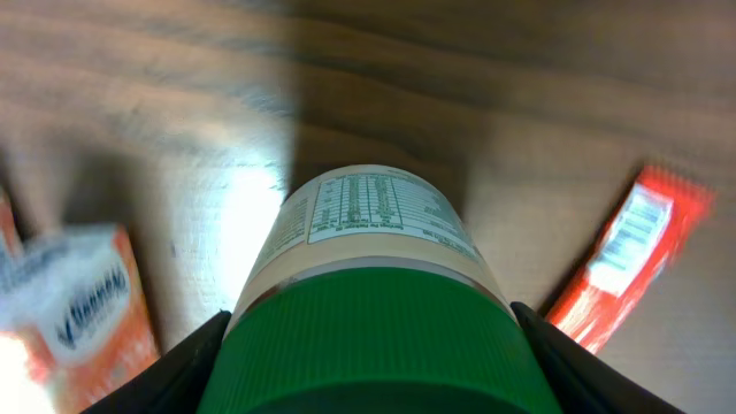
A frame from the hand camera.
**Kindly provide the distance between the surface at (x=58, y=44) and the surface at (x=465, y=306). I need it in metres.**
0.129 metres

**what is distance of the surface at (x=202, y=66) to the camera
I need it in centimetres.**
10.9 centimetres

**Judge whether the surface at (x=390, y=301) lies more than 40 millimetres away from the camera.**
Yes

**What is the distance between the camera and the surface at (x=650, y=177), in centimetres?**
12.3 centimetres

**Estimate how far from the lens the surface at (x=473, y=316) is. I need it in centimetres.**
6.6 centimetres

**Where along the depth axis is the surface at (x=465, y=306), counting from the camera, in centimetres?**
6.7 centimetres

